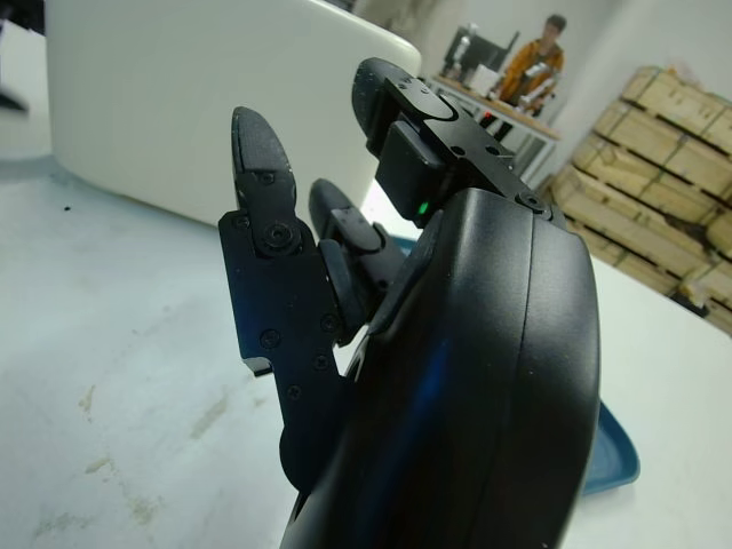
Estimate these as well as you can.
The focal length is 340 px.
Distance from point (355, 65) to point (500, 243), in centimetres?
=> Measured point to point, point (500, 243) and point (355, 65) are 17.2 centimetres apart.
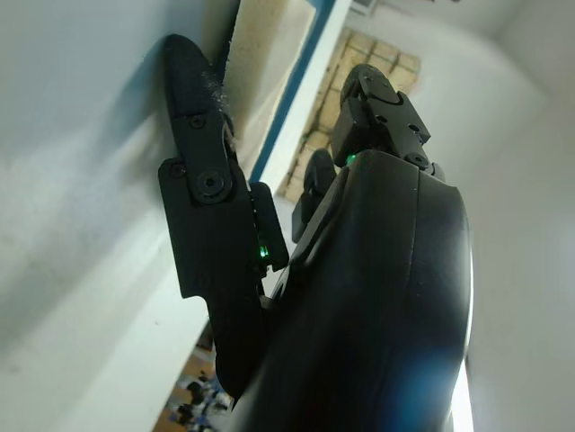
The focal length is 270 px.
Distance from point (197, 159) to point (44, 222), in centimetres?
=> Measured point to point, point (44, 222) and point (197, 159) are 4.9 centimetres apart.
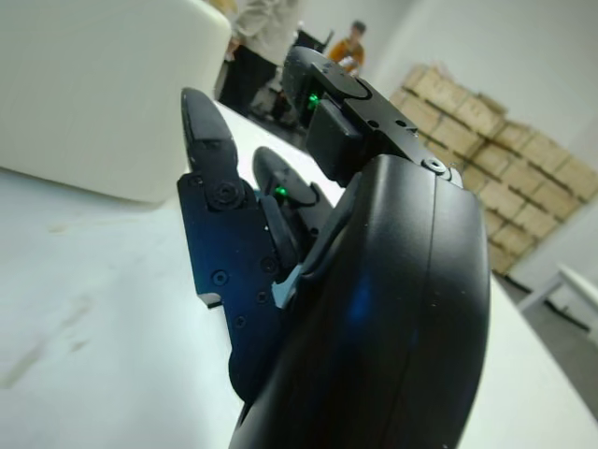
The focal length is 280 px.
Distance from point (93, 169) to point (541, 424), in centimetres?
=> Measured point to point, point (541, 424) and point (93, 169) are 49.6 centimetres apart.
